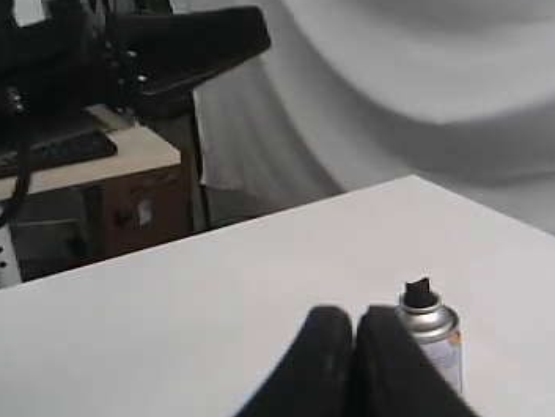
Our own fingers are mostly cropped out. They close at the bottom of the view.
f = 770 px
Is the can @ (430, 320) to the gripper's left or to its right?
right

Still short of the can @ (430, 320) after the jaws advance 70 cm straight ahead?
no

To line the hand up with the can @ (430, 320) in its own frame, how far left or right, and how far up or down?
right: 6.4 cm; down: 20.6 cm

